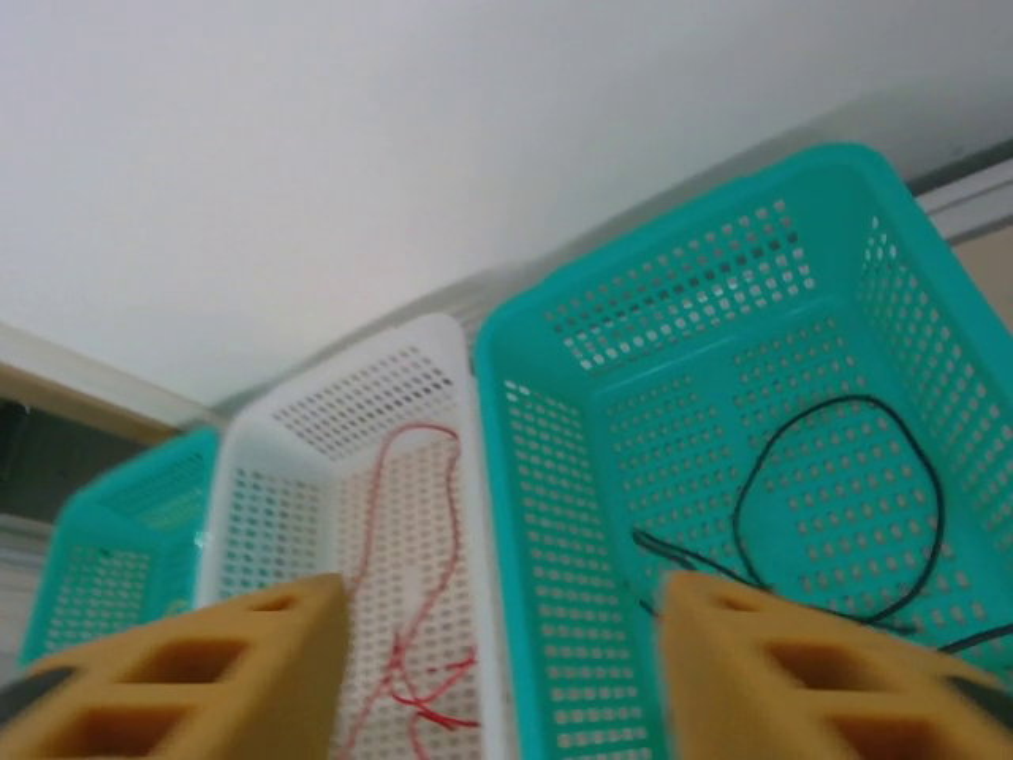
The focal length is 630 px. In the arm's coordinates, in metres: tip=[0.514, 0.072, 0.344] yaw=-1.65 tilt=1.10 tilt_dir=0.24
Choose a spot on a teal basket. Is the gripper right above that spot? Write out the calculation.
Teal basket: at (540, 459)
Going straight down, the gripper lands at: (827, 706)
Error right in the picture: about -0.129 m
Error up in the picture: about 0.144 m
Picture right, in the arm's axes = (cos(yaw), sin(yaw)) = (cos(-1.65), sin(-1.65)) = (-0.079, -0.997)
Picture up, in the arm's axes = (-sin(yaw), cos(yaw)) = (0.997, -0.079)
Move = error right * picture right + error up * picture up = -0.129 * (-0.079, -0.997) + 0.144 * (0.997, -0.079) = (0.154, 0.117) m
New position = tip + move = (0.514, 0.072) + (0.154, 0.117) = (0.668, 0.189) m
Distance to move = sqrt(0.154^2 + 0.117^2) = 0.193 m
Lined up (within 0.02 m)? 0.193 >= 0.02, so no
